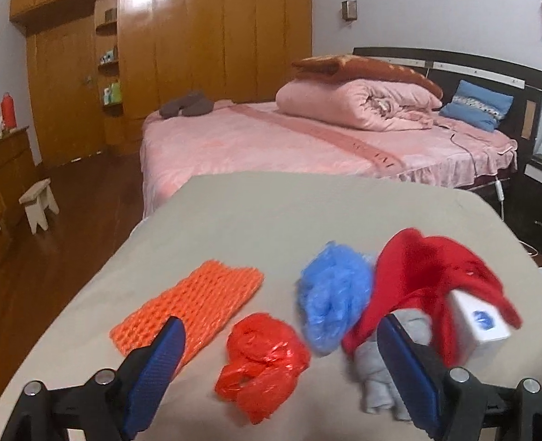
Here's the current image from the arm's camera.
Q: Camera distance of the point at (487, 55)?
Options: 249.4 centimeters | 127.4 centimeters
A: 127.4 centimeters
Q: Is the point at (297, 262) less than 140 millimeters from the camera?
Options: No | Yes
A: No
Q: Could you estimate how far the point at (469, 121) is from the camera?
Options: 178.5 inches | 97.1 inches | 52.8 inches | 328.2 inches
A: 52.8 inches
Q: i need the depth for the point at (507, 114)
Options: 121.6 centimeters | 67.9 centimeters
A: 121.6 centimeters
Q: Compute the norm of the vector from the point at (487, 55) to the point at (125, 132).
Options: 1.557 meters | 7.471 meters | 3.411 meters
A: 3.411 meters
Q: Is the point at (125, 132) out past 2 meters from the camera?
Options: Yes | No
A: Yes
